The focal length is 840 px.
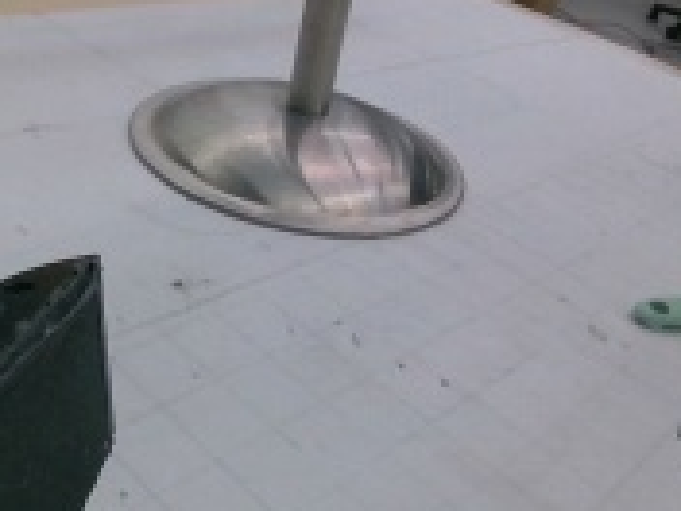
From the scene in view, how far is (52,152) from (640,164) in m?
0.30

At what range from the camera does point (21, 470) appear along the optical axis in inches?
2.91

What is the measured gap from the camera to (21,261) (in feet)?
0.86

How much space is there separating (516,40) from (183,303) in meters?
0.43

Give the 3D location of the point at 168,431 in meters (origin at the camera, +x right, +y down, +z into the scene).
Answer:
(-0.045, 0.046, 0.215)

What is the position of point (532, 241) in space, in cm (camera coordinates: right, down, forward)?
(7.9, -0.5, 34.9)

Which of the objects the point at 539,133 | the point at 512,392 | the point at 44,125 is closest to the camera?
the point at 512,392

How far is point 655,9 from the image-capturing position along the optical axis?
12.018ft

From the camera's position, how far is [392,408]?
0.791ft

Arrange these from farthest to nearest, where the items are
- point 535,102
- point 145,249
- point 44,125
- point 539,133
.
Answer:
point 535,102 > point 539,133 > point 44,125 > point 145,249

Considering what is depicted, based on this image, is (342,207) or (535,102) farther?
(535,102)

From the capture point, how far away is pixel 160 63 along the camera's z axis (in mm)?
431

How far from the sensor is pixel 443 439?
235mm

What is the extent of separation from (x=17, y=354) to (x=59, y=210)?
23.0cm

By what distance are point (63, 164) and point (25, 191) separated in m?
0.03

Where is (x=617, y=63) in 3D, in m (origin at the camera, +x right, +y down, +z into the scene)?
(0.202, -0.140, 0.621)

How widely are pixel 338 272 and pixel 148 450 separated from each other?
0.358ft

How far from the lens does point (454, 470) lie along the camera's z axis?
225 mm

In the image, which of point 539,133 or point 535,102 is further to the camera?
point 535,102

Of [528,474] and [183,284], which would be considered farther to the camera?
[183,284]

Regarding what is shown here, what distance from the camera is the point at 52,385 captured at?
0.264ft

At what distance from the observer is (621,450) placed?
0.25 meters

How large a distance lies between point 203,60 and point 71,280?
1.244 ft
